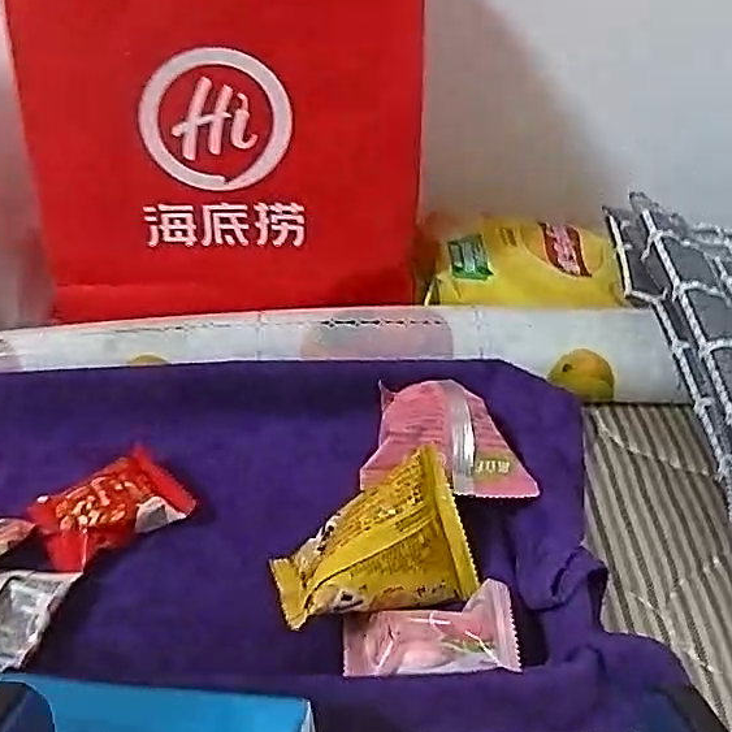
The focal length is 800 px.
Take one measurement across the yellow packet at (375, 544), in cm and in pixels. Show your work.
Physical span ≈ 8.7 cm
Opposite edges: (272, 576), (460, 519)
Span in pixels = √((460 - 272)² + (576 - 519)²) = 196 px
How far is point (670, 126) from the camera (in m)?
0.52
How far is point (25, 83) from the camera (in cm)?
38.2
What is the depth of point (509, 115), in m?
0.52
